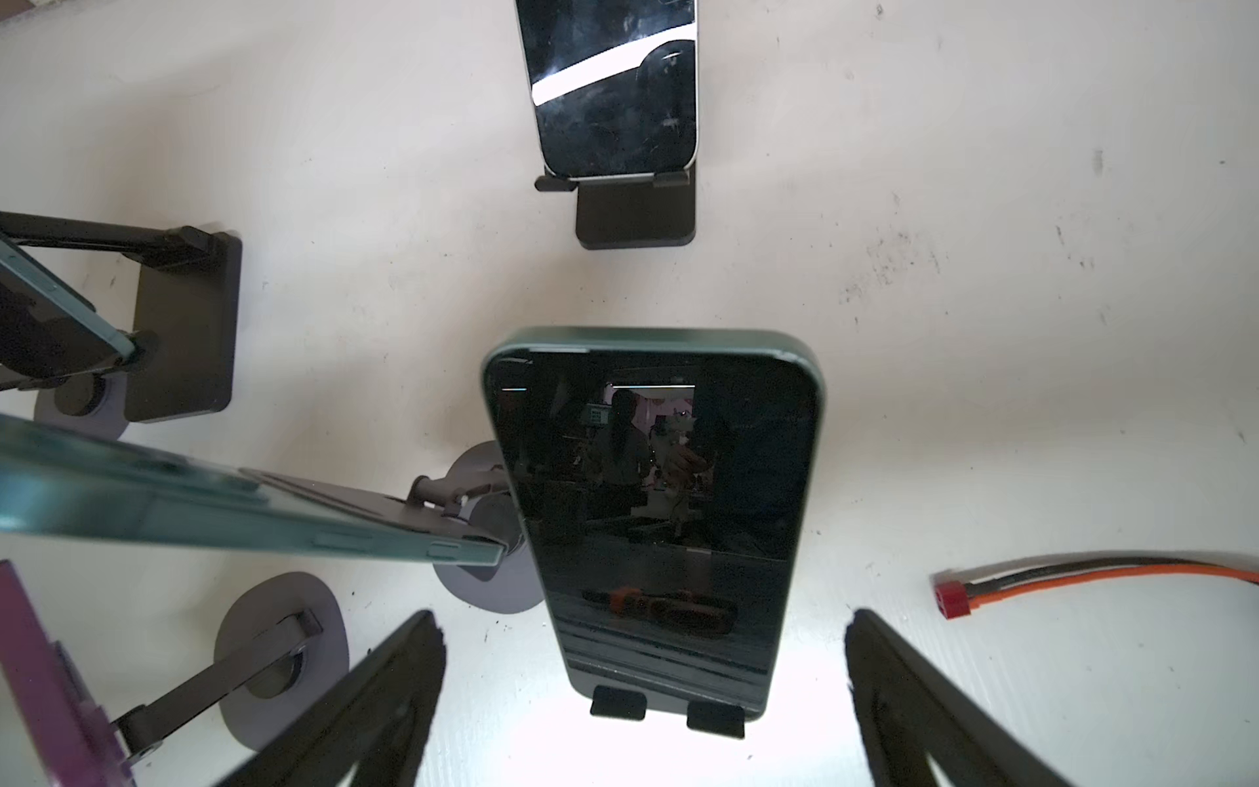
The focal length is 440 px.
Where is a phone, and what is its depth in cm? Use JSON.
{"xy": [658, 501], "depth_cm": 11.0}
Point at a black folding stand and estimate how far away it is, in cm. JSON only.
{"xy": [181, 367], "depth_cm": 29.5}
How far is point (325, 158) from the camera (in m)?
0.321
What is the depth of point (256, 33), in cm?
35.8
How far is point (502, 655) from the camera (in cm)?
23.3
